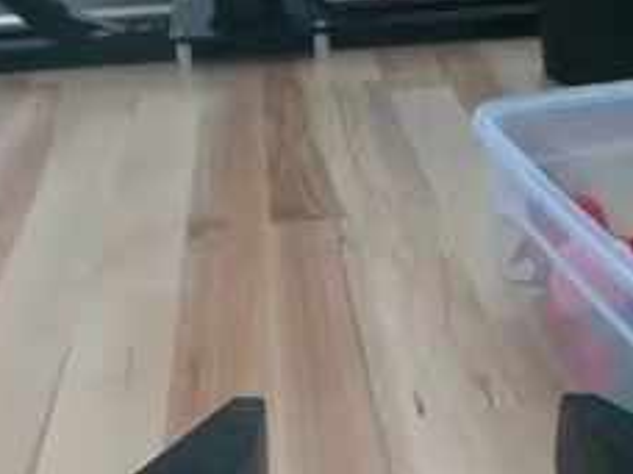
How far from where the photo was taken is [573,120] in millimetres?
370

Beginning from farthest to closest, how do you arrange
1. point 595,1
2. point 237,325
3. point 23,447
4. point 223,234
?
point 595,1 → point 223,234 → point 237,325 → point 23,447

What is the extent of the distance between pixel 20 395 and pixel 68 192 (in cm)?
18.7

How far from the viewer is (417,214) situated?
47.0 cm

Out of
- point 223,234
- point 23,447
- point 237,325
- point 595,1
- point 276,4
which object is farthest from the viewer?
point 276,4

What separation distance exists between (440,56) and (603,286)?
0.453 meters

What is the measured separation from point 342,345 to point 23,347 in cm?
13.5

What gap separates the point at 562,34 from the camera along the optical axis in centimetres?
61.5

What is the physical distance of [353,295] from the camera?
40.4 centimetres

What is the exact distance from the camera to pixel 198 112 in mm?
619

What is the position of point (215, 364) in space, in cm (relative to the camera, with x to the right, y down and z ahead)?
(-4.1, 5.2, 36.2)

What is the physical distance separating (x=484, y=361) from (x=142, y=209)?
221 millimetres

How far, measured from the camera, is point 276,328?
38.4 cm

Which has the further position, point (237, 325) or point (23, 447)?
point (237, 325)

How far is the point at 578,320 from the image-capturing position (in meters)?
0.309

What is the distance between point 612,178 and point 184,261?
0.200 meters

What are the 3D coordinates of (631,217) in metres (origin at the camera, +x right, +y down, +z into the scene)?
(0.138, -0.008, 0.392)

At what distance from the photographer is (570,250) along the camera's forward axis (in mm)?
288

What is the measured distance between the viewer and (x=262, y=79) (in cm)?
67.1

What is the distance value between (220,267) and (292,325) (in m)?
0.063

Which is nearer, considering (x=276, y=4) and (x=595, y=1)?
(x=595, y=1)

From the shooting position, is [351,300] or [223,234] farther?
[223,234]

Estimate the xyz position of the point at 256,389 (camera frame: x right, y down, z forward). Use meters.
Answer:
(-0.023, 0.059, 0.348)
